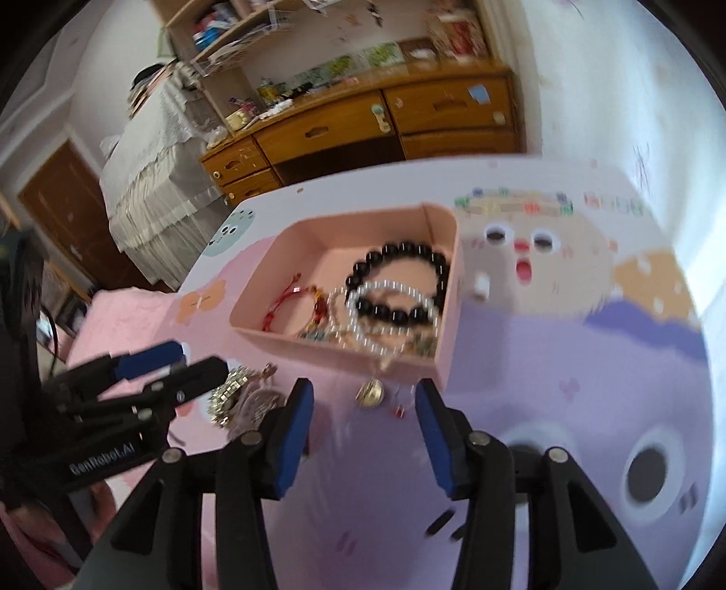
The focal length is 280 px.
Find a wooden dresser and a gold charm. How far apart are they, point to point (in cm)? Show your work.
Wooden dresser: pixel (409, 111), depth ≈ 61.1 cm
Gold charm: pixel (369, 396), depth ≈ 18.6 cm
Offset across the image ≈ 62.1 cm
Depth offset = 61.1 - 18.6 = 42.5 cm
Straight-line distance = √(offset across the image² + depth offset²) = √(62.1² + 42.5²) = 75.3 cm
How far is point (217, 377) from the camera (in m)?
0.14
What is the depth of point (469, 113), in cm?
55.9
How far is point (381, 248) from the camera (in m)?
0.25
